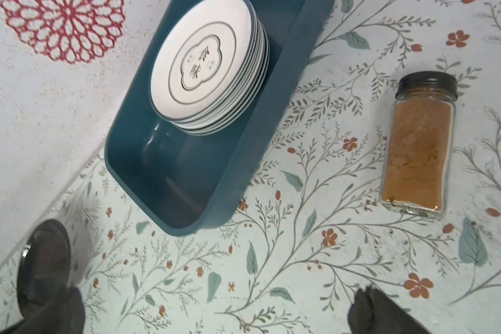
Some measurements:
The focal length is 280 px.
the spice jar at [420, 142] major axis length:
10.7 centimetres
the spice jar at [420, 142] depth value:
21.9 centimetres
